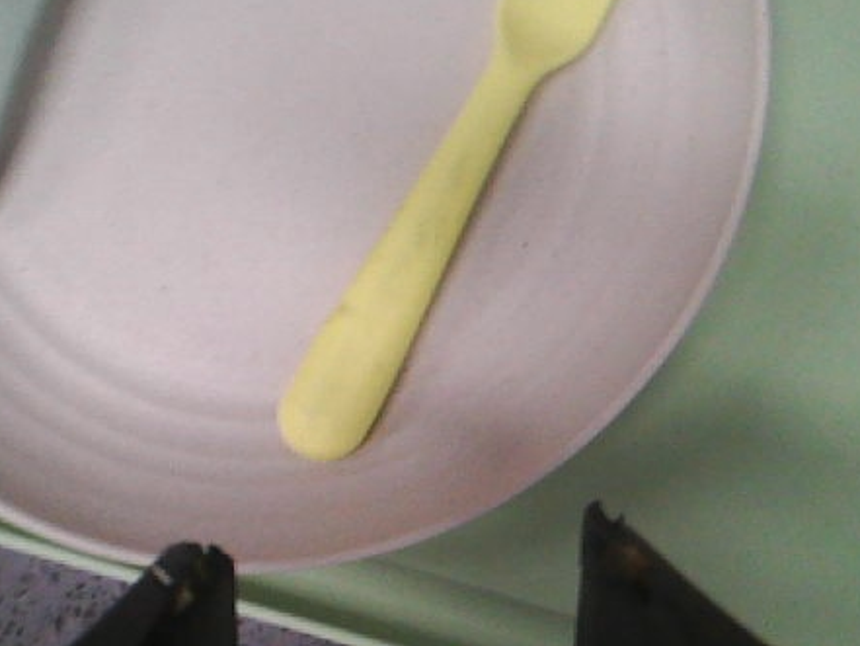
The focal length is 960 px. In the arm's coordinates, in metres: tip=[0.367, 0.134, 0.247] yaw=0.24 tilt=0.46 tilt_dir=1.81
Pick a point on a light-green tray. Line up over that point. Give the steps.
Light-green tray: at (814, 453)
Spot straight below the gripper: (403, 535)
Gap right in the picture ≈ 0.103 m
Gap up in the picture ≈ 0.015 m
Picture right, in the arm's axes = (cos(yaw), sin(yaw)) = (cos(0.24), sin(0.24)) = (0.971, 0.238)
Picture up, in the arm's axes = (-sin(yaw), cos(yaw)) = (-0.238, 0.971)
Move = gap right · picture right + gap up · picture up = 0.103 · (0.971, 0.238) + 0.015 · (-0.238, 0.971) = (0.096, 0.039) m
Goal = tip + move = (0.367, 0.134) + (0.096, 0.039) = (0.463, 0.173) m
Distance to move = √(0.096² + 0.039²) = 0.104 m
Lined up before moving (within 0.02 m)? 0.104 ≥ 0.02, so no
